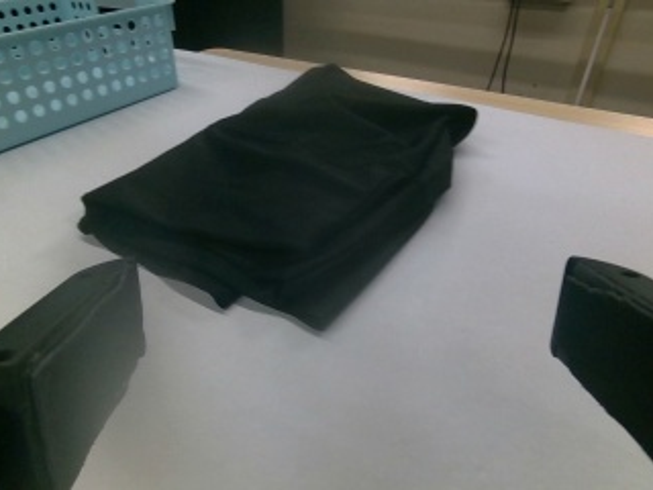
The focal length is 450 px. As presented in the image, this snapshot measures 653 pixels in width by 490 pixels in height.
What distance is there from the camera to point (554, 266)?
22.9cm

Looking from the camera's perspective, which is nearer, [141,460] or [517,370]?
[141,460]

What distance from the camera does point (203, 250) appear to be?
22.4 cm

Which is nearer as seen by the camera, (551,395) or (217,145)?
(551,395)

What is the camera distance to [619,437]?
0.158m

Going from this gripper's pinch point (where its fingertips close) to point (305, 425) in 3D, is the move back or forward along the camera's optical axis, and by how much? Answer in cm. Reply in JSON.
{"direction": "forward", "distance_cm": 4.9}

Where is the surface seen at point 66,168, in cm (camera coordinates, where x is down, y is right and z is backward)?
(-5.8, -19.6, -32.3)

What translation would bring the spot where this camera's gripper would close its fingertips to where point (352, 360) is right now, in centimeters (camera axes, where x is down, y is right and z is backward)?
(4.1, 0.7, -7.2)

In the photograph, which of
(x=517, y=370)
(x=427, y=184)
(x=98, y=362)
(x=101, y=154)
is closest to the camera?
(x=98, y=362)

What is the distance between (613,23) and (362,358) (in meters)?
1.403

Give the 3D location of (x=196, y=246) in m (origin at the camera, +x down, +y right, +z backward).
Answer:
(0.001, -0.067, -0.226)

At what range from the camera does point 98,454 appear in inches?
6.01

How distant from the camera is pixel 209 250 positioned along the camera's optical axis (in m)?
0.223

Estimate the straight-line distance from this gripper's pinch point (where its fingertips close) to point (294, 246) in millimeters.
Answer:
98

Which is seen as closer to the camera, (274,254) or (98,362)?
(98,362)

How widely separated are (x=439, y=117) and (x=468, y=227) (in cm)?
9.6

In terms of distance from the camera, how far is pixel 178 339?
0.194 metres

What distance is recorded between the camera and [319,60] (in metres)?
1.634

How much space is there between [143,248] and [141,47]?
26.6 centimetres

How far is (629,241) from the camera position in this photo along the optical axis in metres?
0.244

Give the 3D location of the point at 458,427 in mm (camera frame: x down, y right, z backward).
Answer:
(66, 47, -161)

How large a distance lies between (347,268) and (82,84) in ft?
1.037

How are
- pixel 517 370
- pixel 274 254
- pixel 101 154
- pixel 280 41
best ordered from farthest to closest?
pixel 280 41
pixel 101 154
pixel 274 254
pixel 517 370

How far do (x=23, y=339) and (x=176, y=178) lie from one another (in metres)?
0.217

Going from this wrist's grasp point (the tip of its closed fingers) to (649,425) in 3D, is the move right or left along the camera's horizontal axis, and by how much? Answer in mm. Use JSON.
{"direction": "right", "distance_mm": 49}

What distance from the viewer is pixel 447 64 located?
1426 mm
